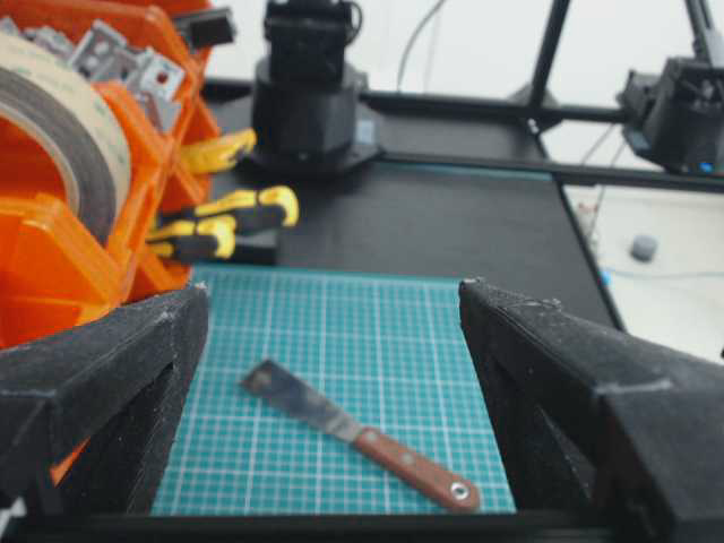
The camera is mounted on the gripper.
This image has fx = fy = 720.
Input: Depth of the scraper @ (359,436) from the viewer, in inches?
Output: 22.2
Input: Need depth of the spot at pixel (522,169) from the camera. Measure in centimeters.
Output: 98.4
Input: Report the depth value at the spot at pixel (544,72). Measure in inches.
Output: 46.2
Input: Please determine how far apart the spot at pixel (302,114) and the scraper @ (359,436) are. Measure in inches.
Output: 19.1
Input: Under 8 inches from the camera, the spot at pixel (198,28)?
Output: Nope.
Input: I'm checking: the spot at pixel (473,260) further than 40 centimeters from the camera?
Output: Yep.
